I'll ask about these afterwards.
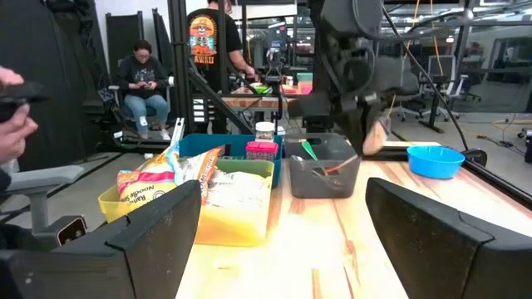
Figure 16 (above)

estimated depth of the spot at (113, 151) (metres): 0.817
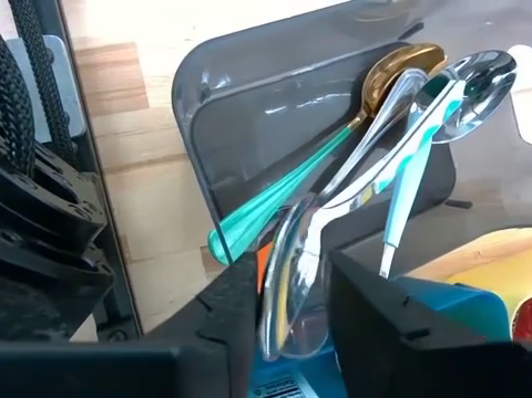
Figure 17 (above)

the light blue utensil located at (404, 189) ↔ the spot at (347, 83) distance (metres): 0.095
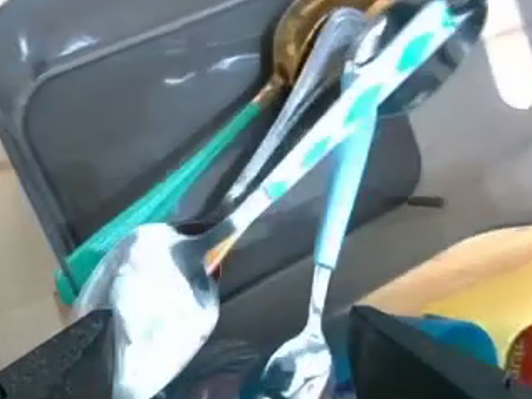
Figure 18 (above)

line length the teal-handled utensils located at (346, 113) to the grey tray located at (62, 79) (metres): 0.116
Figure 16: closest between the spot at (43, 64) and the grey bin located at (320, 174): grey bin located at (320, 174)
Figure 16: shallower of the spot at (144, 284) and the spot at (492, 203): spot at (144, 284)
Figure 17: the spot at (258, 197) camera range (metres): 0.185
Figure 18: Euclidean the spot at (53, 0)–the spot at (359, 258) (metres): 0.188
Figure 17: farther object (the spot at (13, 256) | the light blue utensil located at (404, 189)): light blue utensil located at (404, 189)
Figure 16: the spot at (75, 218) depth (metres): 0.371
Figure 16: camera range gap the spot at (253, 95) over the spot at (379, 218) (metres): 1.721
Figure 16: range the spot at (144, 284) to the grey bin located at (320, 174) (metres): 0.441
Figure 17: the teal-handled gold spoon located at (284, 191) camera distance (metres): 0.190
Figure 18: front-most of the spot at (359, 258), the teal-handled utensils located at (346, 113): teal-handled utensils located at (346, 113)
